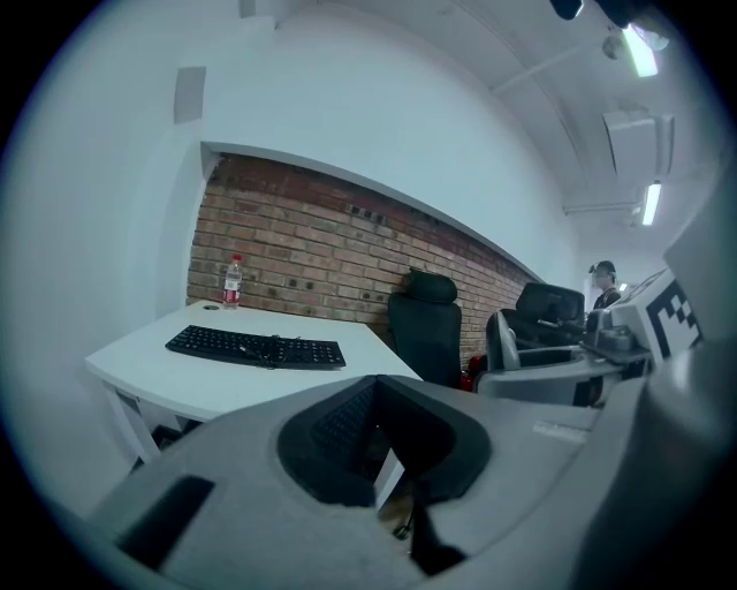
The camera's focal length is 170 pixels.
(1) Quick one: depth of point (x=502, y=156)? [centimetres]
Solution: 98.5
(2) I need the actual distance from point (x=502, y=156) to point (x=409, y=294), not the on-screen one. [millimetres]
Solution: 1422
